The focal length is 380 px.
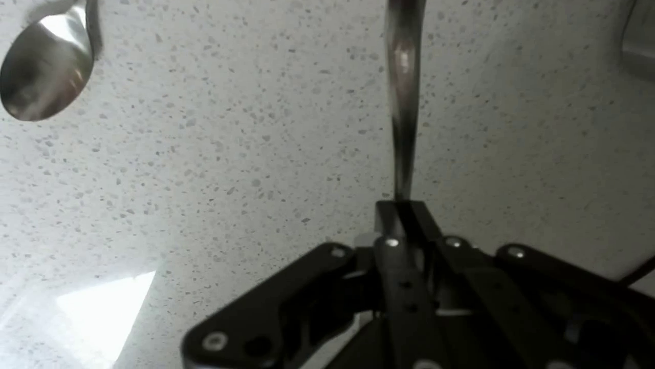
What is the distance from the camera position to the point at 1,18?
0.180 m

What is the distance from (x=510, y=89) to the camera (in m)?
0.220

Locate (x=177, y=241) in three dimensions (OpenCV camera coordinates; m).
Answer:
(-0.104, 0.038, 0.257)

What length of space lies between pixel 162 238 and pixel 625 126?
0.311 m

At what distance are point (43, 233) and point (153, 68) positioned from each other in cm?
14.0

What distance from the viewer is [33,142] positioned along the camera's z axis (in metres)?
0.212

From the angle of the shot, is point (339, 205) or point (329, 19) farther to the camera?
point (339, 205)

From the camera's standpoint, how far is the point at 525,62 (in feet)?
0.697

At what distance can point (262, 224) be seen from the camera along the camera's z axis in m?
0.257

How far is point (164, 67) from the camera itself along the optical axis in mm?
198

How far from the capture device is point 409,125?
0.159m

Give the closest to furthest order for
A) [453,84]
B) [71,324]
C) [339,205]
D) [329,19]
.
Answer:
[329,19], [453,84], [339,205], [71,324]

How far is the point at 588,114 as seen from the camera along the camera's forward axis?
0.232 meters

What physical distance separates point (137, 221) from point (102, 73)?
0.096 metres

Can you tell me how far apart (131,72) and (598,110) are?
273 mm

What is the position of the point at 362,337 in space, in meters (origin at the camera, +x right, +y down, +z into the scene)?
(0.008, 0.035, 0.088)

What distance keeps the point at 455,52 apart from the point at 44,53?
0.209 metres

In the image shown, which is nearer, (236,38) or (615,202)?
(236,38)

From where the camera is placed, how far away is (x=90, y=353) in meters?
0.309

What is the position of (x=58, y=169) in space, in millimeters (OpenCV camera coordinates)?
(-161, -10, 223)

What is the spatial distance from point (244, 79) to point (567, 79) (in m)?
0.186

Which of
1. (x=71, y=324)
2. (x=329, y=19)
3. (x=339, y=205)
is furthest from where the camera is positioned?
(x=71, y=324)

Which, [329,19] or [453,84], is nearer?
[329,19]
